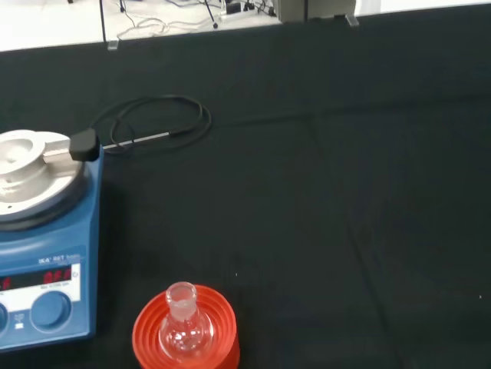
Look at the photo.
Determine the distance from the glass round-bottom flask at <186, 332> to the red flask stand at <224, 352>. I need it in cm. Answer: ~3.8 cm
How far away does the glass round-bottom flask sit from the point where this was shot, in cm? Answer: ~42.1 cm
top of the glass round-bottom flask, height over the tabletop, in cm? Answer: ~9.3 cm
